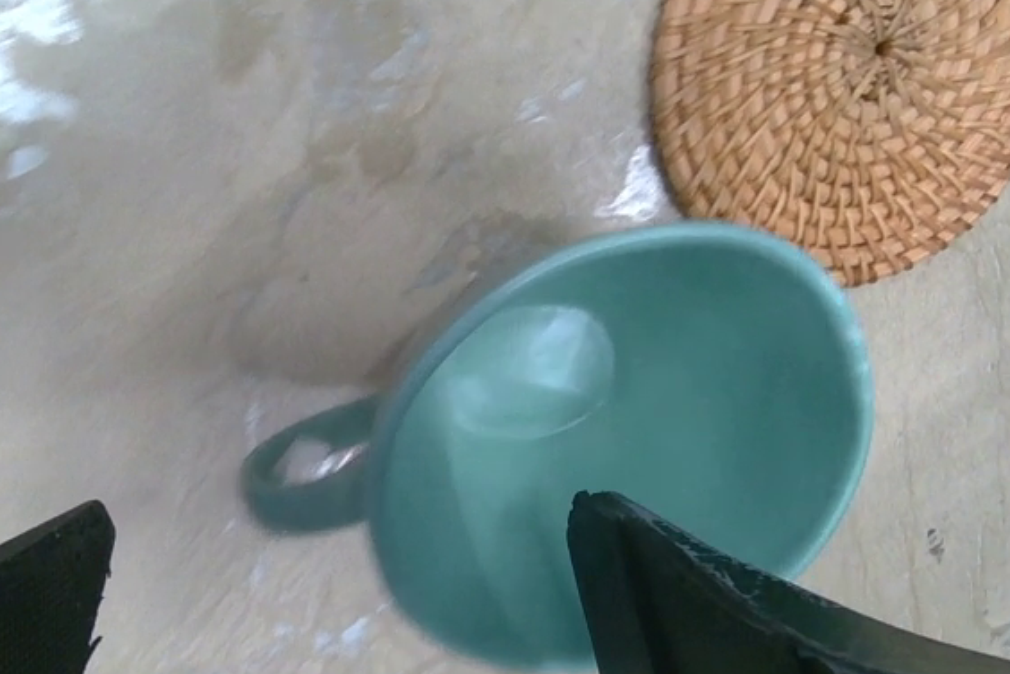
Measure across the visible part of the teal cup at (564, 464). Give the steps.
True span ≈ 9.5 cm
Opposite edges: (372, 553), (859, 330)
Span in pixels = √((859 - 372)² + (553 - 330)²) = 536 px
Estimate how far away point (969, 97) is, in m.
0.180
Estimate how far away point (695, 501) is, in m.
0.166
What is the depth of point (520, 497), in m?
0.181
